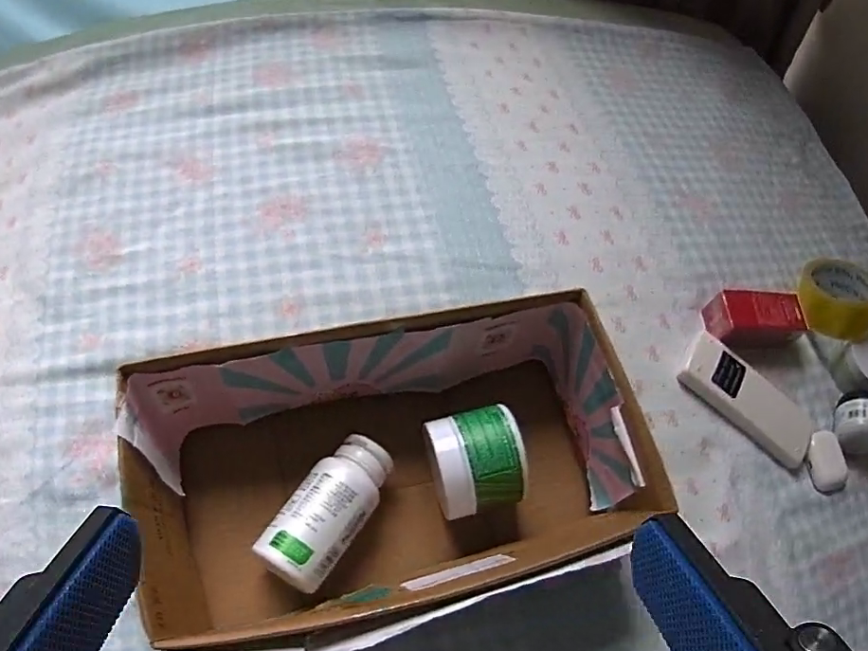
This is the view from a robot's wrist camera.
Q: Coming at the white pill bottle @ (323, 514) from the side opposite the green-labelled white jar: is that the right or left in the camera image?
A: Left.
Q: If the frame were rotated by two half-turns, where would the white pill bottle @ (323, 514) sit relative to the green-labelled white jar, left or right?
A: Left.
